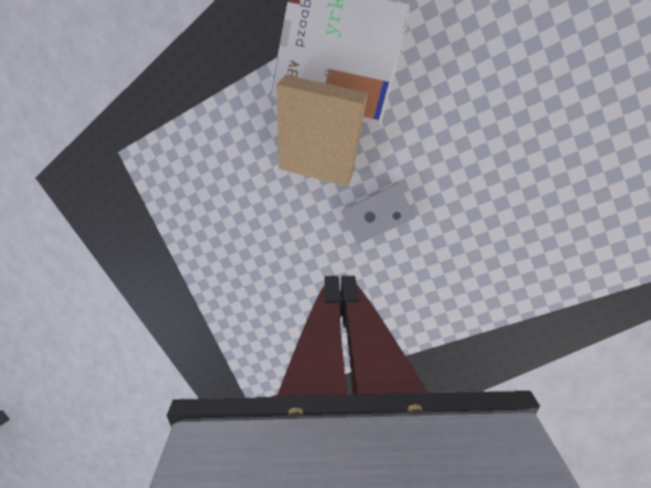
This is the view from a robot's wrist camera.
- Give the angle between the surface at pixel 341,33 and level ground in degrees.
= 0
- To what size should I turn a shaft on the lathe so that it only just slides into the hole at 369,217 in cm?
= 1.3
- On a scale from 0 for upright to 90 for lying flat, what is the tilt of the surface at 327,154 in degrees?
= 55
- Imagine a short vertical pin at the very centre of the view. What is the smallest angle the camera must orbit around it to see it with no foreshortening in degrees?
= 74
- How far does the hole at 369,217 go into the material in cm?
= 1.0
